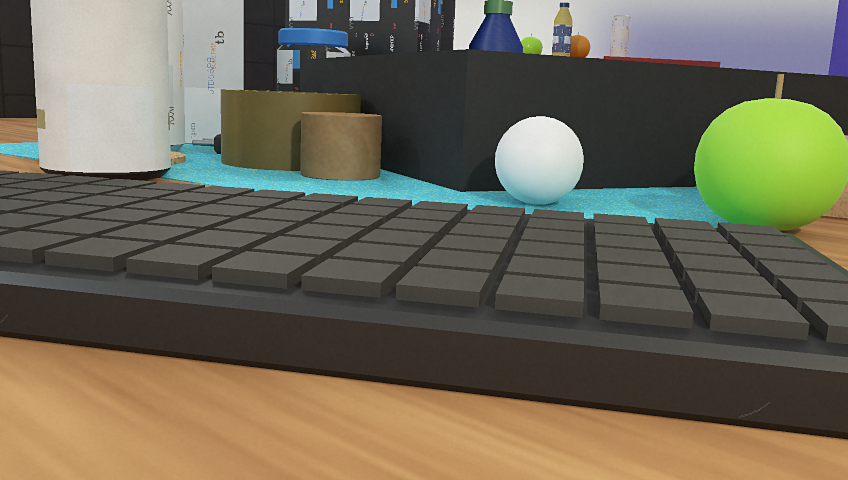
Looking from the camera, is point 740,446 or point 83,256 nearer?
point 740,446

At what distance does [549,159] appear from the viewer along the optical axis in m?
0.347

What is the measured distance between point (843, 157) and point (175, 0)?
1.447ft

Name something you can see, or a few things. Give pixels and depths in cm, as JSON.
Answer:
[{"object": "cylinder", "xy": [340, 146], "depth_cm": 43.0}]

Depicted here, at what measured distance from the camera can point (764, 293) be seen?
14.8 cm

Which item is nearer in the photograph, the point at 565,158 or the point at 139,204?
the point at 139,204

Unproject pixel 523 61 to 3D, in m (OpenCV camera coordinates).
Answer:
(0.054, -0.097, 0.409)

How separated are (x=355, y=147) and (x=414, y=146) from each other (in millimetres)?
42

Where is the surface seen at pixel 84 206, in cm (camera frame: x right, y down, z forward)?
(-9.6, -1.0, 21.4)

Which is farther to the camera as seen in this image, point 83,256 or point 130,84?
point 130,84

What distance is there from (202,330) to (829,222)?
321 millimetres

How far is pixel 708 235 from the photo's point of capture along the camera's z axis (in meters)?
0.211

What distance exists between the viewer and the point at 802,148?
29.2 cm

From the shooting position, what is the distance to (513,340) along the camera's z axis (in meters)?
0.131

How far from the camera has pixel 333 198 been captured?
0.820 feet

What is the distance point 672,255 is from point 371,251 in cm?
7.7

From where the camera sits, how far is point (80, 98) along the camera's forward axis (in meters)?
0.373

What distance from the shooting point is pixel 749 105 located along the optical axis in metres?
0.311
